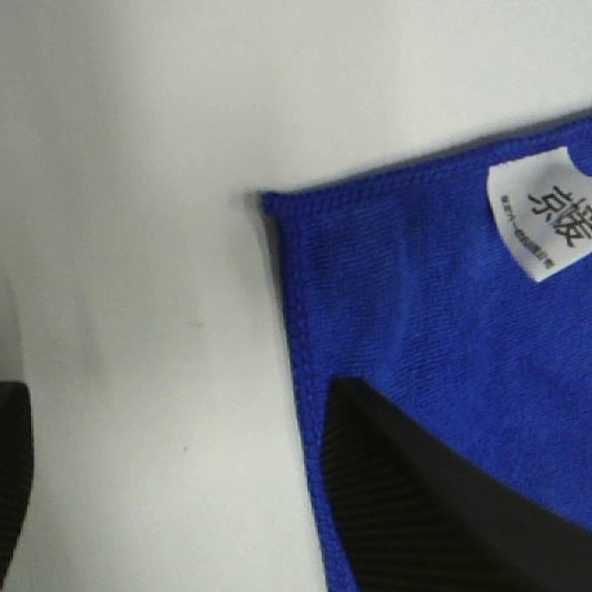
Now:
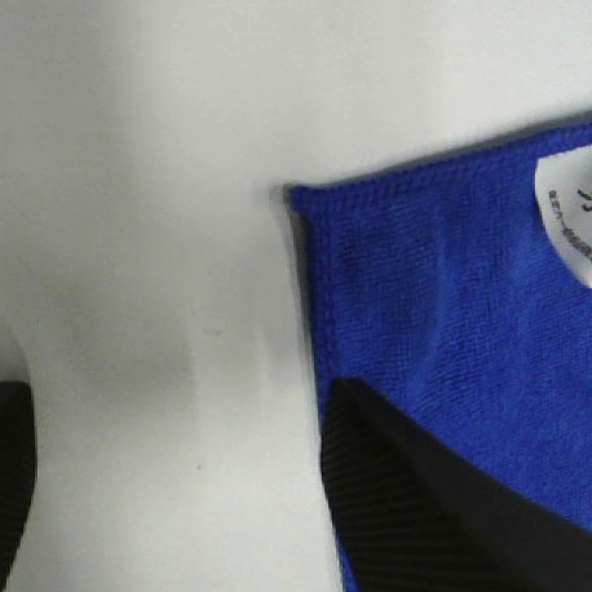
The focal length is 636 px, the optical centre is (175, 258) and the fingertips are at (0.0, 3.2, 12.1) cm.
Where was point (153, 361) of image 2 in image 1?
[142, 350]
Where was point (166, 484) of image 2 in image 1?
[155, 464]
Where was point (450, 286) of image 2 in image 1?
[413, 282]
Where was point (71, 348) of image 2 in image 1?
[67, 338]
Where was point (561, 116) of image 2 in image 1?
[510, 128]
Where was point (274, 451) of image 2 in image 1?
[254, 434]
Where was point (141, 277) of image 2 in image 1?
[131, 274]
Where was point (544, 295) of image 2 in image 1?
[503, 292]
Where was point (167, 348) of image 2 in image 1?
[155, 339]
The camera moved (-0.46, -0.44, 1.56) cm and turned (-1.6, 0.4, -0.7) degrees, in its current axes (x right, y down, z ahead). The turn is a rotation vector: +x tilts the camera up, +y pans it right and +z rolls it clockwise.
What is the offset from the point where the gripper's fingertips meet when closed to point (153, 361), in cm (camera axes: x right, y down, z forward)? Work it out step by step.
Same point in image 1: (142, 350)
Lens distortion: small
Without the rotation = (142, 350) rotated by (1.6, -0.4, 0.7) degrees = (137, 332)
Shift in y = 332 - 361 = -29 px
Pixels from centre = 332 - 258 = 74 px
Depth = (focal length × move down - pixels from centre × move ahead) / shift = (636 × (-0.44) - 74 × 1.56) / (-29) = (-279.84 - 115.44) / (-29) = -395.28 / (-29) = 13.6 cm
Right of the camera = (x - centre x) × depth / focal length = (153 - 175) × 13.6 / 636 = -0.5 cm
Down from the camera = (y - centre y) × depth / focal length = (361 - 258) × 13.6 / 636 = 2.2 cm
Offset = (right, down, depth) - fingertips = (-0.5, 2.2, 13.6) - (0.0, 3.2, 12.1) = (-0.5, -1.0, 1.5) cm
Between the fingers? no
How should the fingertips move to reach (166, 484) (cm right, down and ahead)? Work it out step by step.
Same point in image 1: (155, 464)
Lens distortion: small
Without the rotation = (155, 464) rotated by (1.6, -0.4, 0.7) degrees = (148, 444)
Shift in y = 444 - 484 = -40 px
Pixels from centre = 444 - 258 = 186 px
Depth = (focal length × move down - pixels from centre × move ahead) / shift = (636 × (-0.44) - 186 × 1.56) / (-40) = (-279.84 - 290.16) / (-40) = -570 / (-40) = 14.2 cm
Right of the camera = (x - centre x) × depth / focal length = (166 - 175) × 14.2 / 636 = -0.2 cm
Down from the camera = (y - centre y) × depth / focal length = (484 - 258) × 14.2 / 636 = 5.0 cm
Offset = (right, down, depth) - fingertips = (-0.2, 5.0, 14.2) - (0.0, 3.2, 12.1) = (-0.2, 1.8, 2.1) cm
Between the fingers? no
